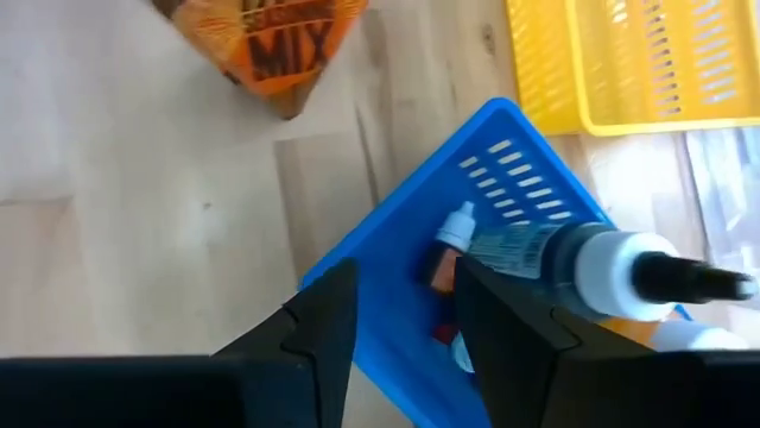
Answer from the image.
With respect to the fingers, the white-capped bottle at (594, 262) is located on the right.
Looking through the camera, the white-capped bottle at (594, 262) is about 4.7 inches away.
